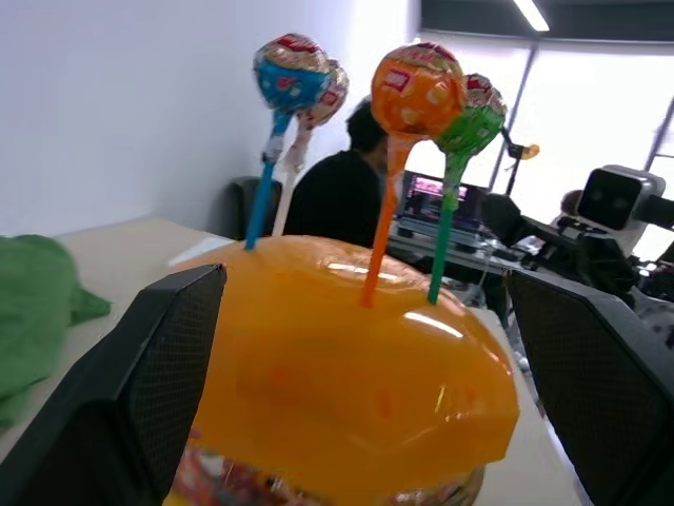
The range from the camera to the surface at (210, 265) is 10 cm.
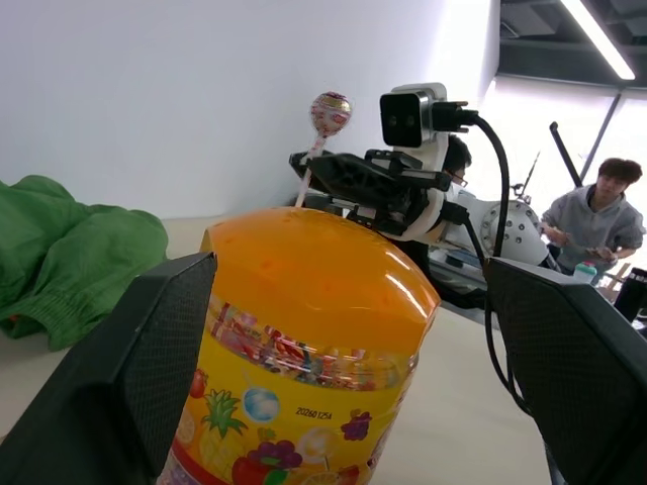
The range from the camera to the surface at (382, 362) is 16 cm.
